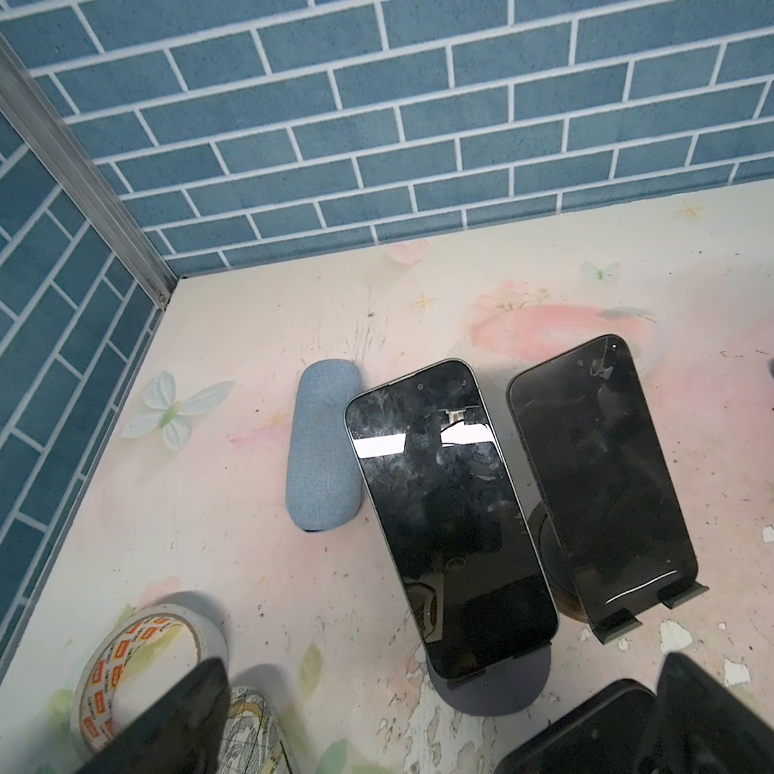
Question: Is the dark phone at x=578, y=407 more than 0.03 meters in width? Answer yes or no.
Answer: yes

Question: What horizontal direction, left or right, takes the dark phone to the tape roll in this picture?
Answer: left

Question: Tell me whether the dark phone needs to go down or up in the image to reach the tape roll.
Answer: down

